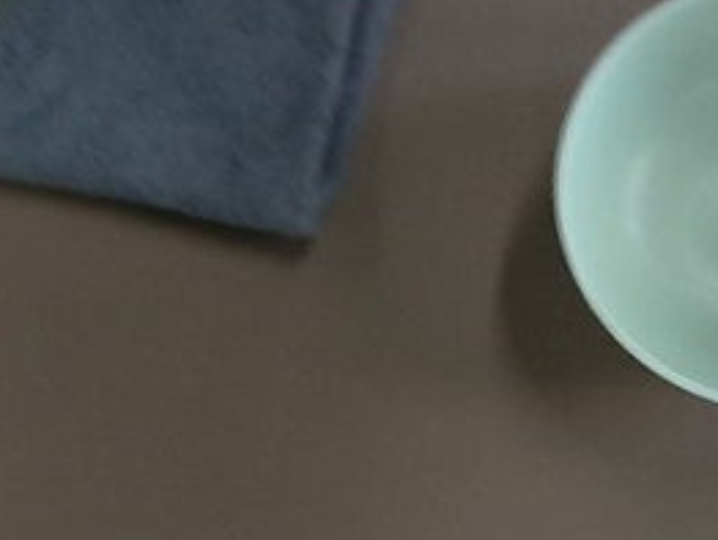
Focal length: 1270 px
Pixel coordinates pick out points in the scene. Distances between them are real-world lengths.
Q: how far between the point at (x=171, y=53) and the point at (x=179, y=365)
A: About 0.104 m apart.
Q: How far away does the point at (x=267, y=374) sit from the point where this was shot?
A: Looks like 0.427 m.
Q: distance camera the point at (x=242, y=396)
A: Looks like 0.427 m.
Q: The point at (x=149, y=209) is how far from the camera?
A: Somewhere near 0.437 m.
Q: Estimate how far the point at (x=437, y=407) lies from the point at (x=267, y=374) in the physical scene.
A: Straight line: 0.057 m.
